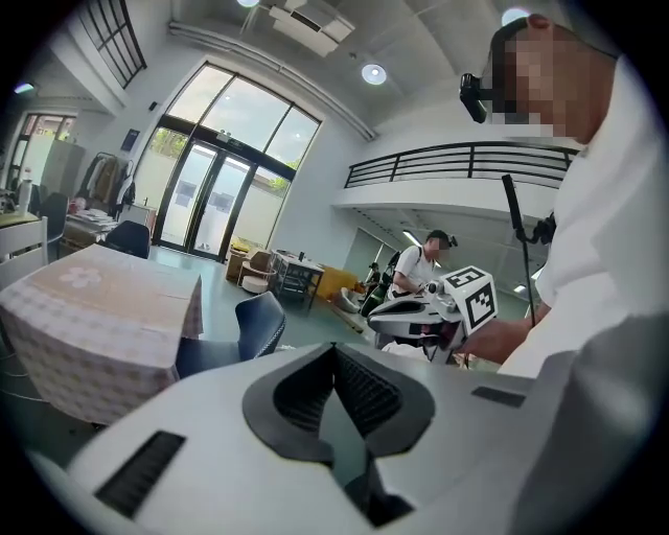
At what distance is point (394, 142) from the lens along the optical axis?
3.157 m

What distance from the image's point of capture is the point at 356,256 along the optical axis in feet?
17.183

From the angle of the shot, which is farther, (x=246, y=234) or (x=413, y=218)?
(x=246, y=234)

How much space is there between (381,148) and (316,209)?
240.0 centimetres

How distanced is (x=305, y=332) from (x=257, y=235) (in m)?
2.769

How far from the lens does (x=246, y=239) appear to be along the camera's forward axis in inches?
139.70

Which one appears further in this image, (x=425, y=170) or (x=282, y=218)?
(x=282, y=218)

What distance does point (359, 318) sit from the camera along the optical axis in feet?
12.858

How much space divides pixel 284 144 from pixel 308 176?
104.2 centimetres

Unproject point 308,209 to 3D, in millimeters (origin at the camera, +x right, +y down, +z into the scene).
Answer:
(-630, -1510, 3929)

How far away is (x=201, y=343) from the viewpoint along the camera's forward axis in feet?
2.223

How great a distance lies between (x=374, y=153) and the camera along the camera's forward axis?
365.1 centimetres

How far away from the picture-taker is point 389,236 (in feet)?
19.018

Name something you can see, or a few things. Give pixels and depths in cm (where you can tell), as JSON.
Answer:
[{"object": "table", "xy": [94, 304]}, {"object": "chair", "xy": [251, 328], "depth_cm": 74.0}]

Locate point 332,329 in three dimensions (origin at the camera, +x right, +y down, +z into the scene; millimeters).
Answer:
(-4, 1031, 2509)

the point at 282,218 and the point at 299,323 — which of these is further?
the point at 282,218

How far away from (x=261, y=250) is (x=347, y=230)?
2.666 metres

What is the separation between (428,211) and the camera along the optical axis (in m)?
2.876
